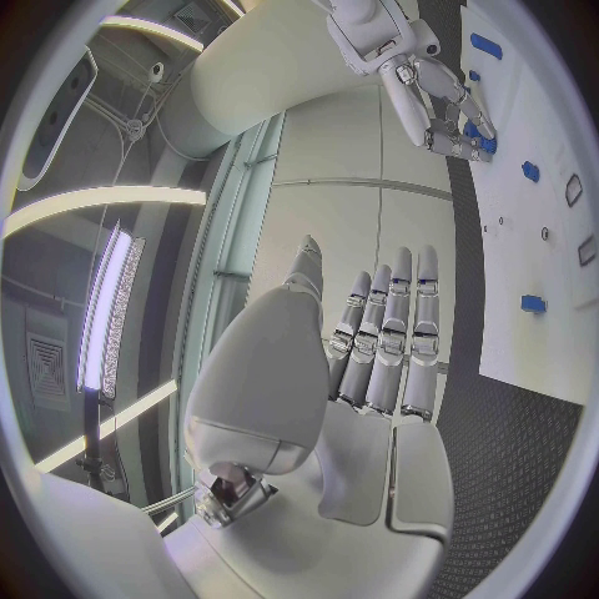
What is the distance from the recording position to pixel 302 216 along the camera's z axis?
1113mm

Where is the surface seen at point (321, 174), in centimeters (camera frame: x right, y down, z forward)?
(13.4, -74.2, 107.2)

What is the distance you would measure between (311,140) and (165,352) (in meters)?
2.270

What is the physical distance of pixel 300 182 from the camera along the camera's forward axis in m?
1.145

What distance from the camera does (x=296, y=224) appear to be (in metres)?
1.132

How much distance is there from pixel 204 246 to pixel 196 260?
0.184m

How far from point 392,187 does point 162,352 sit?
2.519 m

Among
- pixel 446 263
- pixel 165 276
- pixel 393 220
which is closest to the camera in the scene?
pixel 446 263

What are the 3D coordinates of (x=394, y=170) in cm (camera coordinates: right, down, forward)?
(57.8, -66.6, 83.7)

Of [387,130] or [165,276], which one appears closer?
[387,130]

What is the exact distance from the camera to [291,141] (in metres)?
1.219

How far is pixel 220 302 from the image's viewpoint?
1912 mm

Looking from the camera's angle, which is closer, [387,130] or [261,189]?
[387,130]

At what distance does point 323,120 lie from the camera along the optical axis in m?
1.089

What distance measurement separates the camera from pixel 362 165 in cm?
93.7

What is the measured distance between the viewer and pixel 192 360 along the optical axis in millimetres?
1717

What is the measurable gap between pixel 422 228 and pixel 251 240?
1.588 meters

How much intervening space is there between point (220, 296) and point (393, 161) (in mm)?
2035

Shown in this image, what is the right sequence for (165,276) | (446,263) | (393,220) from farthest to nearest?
(165,276) > (393,220) > (446,263)

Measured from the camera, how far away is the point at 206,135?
133.2 cm

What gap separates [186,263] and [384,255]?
1.810 m

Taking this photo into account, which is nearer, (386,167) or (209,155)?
(386,167)

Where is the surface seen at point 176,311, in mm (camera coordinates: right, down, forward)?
(-1335, 69, 1496)
